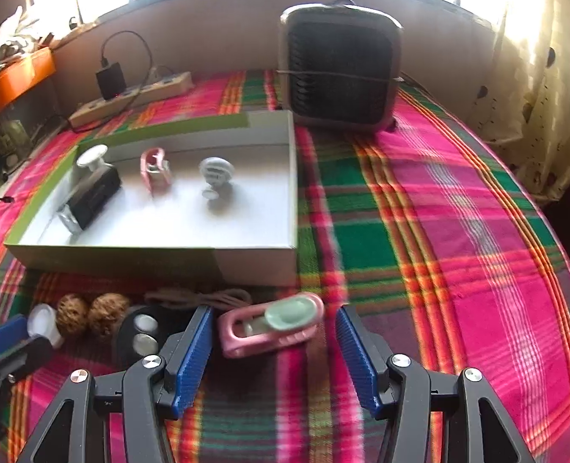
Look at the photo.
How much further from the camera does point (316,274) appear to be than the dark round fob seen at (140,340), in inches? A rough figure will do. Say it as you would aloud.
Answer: Two inches
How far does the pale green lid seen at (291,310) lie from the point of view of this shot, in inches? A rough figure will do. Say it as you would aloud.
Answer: Four inches
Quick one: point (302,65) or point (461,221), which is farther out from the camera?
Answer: Point (302,65)
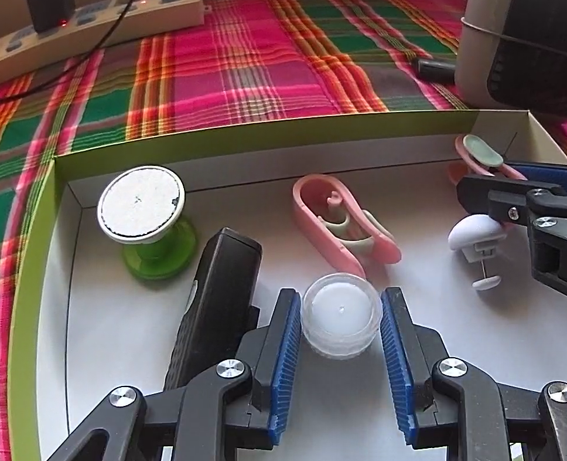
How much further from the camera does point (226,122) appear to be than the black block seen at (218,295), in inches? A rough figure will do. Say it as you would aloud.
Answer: Three inches
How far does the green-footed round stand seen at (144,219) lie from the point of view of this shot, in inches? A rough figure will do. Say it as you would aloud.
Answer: Five inches
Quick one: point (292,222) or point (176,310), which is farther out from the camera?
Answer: Point (292,222)
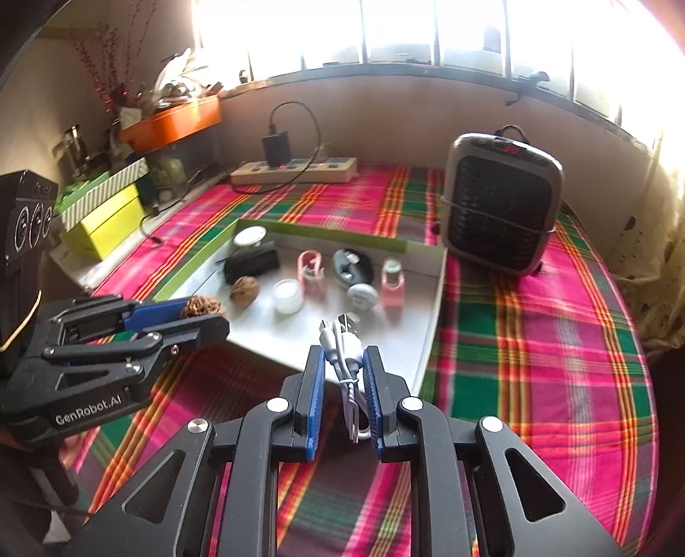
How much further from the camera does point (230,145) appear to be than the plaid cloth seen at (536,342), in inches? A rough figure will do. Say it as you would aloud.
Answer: Fifteen inches
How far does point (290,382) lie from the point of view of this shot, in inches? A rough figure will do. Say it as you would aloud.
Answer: Four inches
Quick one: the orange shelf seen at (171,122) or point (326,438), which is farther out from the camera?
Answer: The orange shelf seen at (171,122)
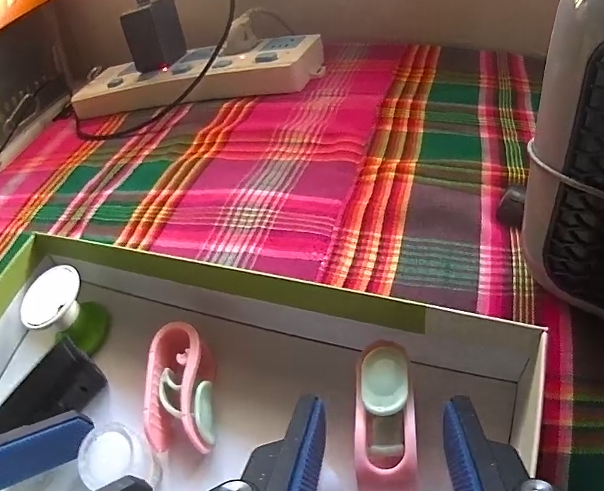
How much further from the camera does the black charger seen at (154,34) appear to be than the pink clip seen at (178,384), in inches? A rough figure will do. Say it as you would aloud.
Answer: Eight inches
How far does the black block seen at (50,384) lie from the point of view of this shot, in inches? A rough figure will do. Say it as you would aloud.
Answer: Six inches
